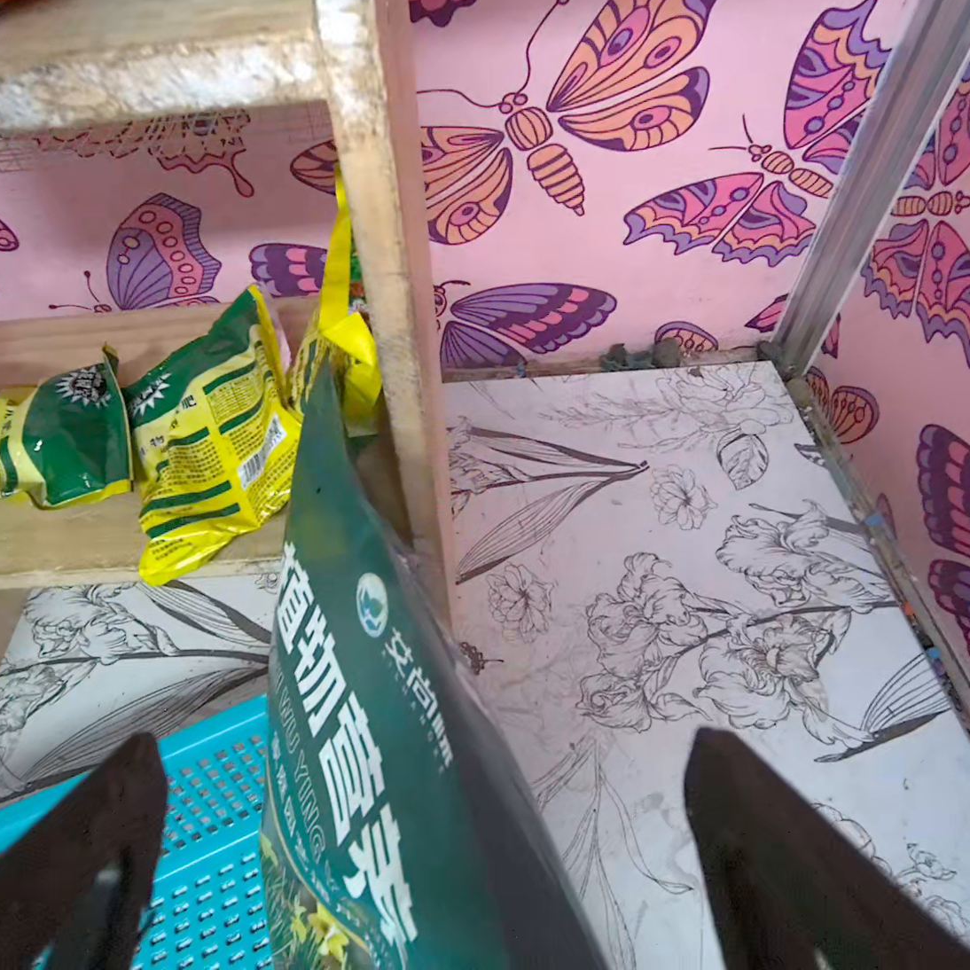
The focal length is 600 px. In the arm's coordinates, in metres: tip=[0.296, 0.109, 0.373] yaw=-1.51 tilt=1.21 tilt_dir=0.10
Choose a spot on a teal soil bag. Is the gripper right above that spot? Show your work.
Teal soil bag: at (412, 872)
Going straight down, the gripper lands at: (460, 854)
Error right in the picture ~ -0.014 m
Error up in the picture ~ -0.001 m
Picture right, in the arm's axes = (cos(yaw), sin(yaw)) = (cos(-1.51), sin(-1.51)) = (0.061, -0.998)
Picture up, in the arm's axes = (-sin(yaw), cos(yaw)) = (0.998, 0.061)
Move = error right * picture right + error up * picture up = -0.014 * (0.061, -0.998) + (-0.001) * (0.998, 0.061) = (-0.002, 0.014) m
Target = tip + move = (0.296, 0.109) + (-0.002, 0.014) = (0.294, 0.123) m
Length of the move = sqrt((-0.002)**2 + 0.014**2) = 0.014 m
Lined up (within 0.02 m)? 0.014 < 0.02, so yes
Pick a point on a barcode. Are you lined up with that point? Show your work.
Barcode: at (253, 465)
Going straight down, the gripper lands at: (460, 854)
Error right in the picture ~ -0.102 m
Error up in the picture ~ 0.158 m
Picture right, in the arm's axes = (cos(yaw), sin(yaw)) = (cos(-1.51), sin(-1.51)) = (0.061, -0.998)
Picture up, in the arm's axes = (-sin(yaw), cos(yaw)) = (0.998, 0.061)
Move = error right * picture right + error up * picture up = -0.102 * (0.061, -0.998) + 0.158 * (0.998, 0.061) = (0.151, 0.111) m
Target = tip + move = (0.296, 0.109) + (0.151, 0.111) = (0.447, 0.220) m
Length of the move = sqrt(0.151**2 + 0.111**2) = 0.187 m
Lined up (within 0.02 m)? 0.187 >= 0.02, so no
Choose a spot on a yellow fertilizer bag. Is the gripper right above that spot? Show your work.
Yellow fertilizer bag: at (211, 413)
Going straight down, the gripper lands at: (460, 854)
Error right in the picture ~ -0.132 m
Error up in the picture ~ 0.192 m
Picture right, in the arm's axes = (cos(yaw), sin(yaw)) = (cos(-1.51), sin(-1.51)) = (0.061, -0.998)
Picture up, in the arm's axes = (-sin(yaw), cos(yaw)) = (0.998, 0.061)
Move = error right * picture right + error up * picture up = -0.132 * (0.061, -0.998) + 0.192 * (0.998, 0.061) = (0.184, 0.143) m
Target = tip + move = (0.296, 0.109) + (0.184, 0.143) = (0.480, 0.252) m
Length of the move = sqrt(0.184**2 + 0.143**2) = 0.233 m
Lined up (within 0.02 m)? 0.233 >= 0.02, so no
